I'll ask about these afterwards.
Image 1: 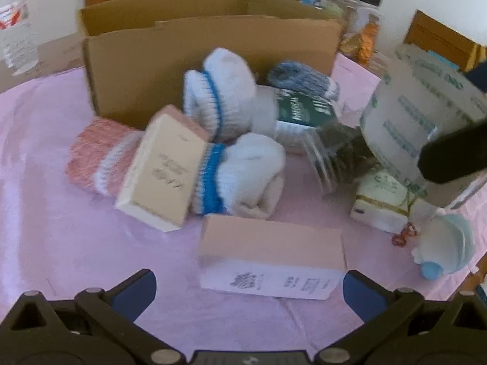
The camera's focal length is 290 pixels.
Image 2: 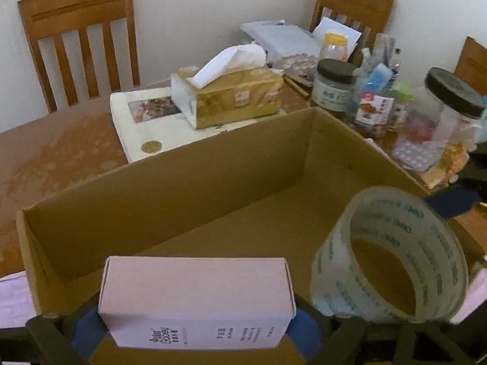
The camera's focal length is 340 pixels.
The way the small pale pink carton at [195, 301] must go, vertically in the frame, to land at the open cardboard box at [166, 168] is up.
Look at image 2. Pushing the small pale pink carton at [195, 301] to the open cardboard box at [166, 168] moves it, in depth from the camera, farther
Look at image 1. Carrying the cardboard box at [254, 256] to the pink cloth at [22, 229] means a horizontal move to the left in the frame.
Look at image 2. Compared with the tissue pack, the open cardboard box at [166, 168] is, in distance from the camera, closer.
